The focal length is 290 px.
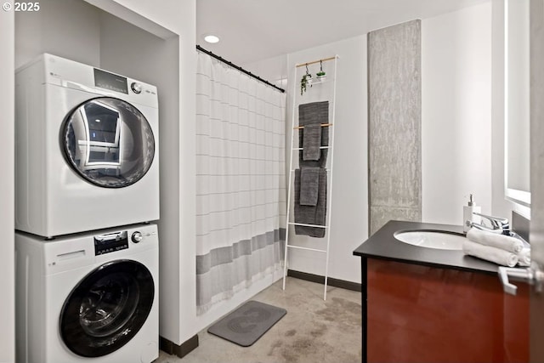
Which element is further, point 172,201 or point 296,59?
point 296,59

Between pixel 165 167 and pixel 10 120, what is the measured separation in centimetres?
88

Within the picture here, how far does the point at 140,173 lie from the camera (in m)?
1.79

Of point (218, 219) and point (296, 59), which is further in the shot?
point (296, 59)

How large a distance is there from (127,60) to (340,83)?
2.05m

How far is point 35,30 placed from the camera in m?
1.92

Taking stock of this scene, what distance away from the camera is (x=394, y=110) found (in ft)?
9.10

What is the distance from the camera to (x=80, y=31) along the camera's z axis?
218cm

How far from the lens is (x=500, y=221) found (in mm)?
1530

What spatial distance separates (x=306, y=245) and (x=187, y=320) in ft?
5.47

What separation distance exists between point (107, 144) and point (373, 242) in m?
1.56

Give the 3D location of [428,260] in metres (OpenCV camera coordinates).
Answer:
(0.66, 0.33, 1.21)

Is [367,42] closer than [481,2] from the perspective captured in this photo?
No

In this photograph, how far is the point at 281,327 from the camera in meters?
2.33

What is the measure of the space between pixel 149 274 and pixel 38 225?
2.13ft

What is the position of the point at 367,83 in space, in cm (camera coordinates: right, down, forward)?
(98, -100, 292)

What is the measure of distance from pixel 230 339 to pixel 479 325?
5.41 ft

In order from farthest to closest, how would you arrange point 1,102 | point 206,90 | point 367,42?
point 367,42 → point 206,90 → point 1,102

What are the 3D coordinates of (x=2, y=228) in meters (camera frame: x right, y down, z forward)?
(-1.14, 0.20, 1.21)

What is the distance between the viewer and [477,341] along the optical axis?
3.70ft

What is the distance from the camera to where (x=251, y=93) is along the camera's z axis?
112 inches

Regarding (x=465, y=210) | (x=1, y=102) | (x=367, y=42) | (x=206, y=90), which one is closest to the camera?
(x=1, y=102)

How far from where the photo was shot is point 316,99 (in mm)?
3225
